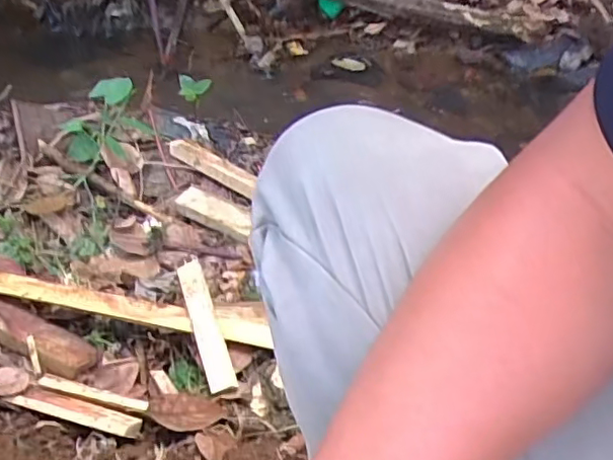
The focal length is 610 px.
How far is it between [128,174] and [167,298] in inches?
14.69

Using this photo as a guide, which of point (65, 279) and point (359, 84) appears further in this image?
point (359, 84)

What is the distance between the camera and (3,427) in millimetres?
804

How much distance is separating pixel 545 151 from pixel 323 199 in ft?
0.39

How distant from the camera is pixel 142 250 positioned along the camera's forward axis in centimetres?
114.4

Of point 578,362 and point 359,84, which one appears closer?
point 578,362

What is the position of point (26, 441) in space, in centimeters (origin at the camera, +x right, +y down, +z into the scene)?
(-35.7, 27.0, 78.0)

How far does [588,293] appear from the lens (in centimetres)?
24.4

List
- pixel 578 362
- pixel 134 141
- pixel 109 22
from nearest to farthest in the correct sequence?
pixel 578 362, pixel 134 141, pixel 109 22

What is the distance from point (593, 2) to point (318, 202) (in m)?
2.07

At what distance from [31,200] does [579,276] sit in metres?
1.20

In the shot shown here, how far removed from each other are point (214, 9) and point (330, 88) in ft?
2.07

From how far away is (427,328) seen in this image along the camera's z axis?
0.852ft

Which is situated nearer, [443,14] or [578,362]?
[578,362]

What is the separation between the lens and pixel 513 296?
0.24 meters

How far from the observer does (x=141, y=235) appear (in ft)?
3.83

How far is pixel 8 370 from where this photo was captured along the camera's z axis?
2.886 feet

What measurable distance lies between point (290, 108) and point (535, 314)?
1.66 meters

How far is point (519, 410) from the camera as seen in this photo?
241 mm

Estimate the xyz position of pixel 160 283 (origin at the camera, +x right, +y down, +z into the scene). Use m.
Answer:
(-0.259, 0.094, 1.083)

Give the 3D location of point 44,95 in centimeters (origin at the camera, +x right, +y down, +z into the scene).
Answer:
(-81.4, -41.6, 189.3)

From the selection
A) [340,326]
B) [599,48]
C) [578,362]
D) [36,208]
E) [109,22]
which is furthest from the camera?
[109,22]

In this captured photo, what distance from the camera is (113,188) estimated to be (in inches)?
50.76
